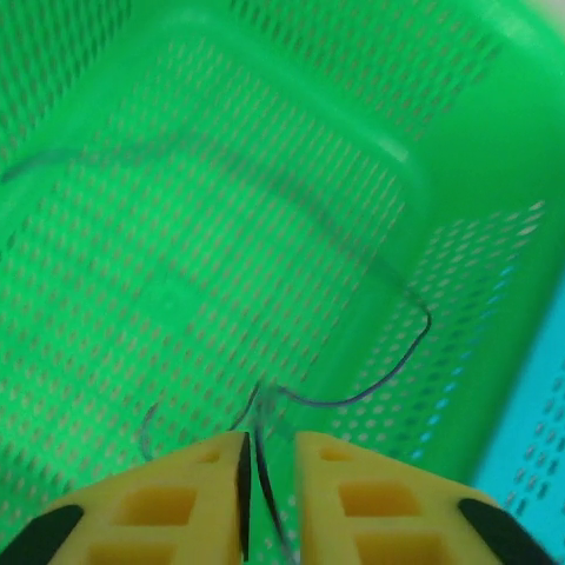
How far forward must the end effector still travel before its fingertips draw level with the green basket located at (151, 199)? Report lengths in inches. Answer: 6.7 inches.
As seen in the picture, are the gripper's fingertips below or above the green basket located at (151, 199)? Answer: Below.
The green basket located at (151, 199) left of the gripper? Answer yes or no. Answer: Yes.
